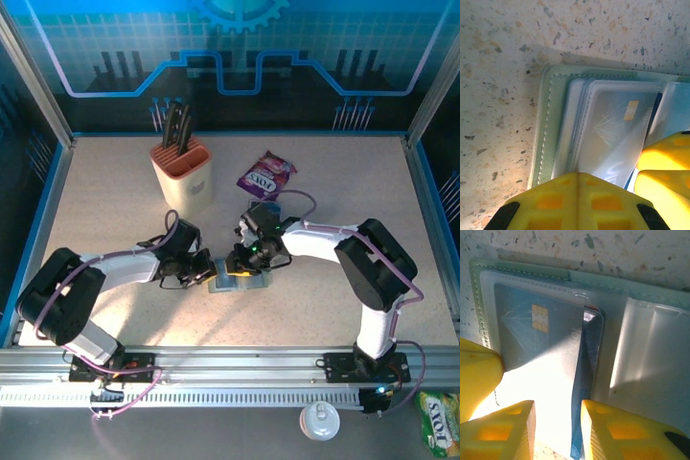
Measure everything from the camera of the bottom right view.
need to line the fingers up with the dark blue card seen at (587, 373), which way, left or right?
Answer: right
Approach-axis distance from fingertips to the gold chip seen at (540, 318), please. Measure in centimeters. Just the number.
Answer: 1.7
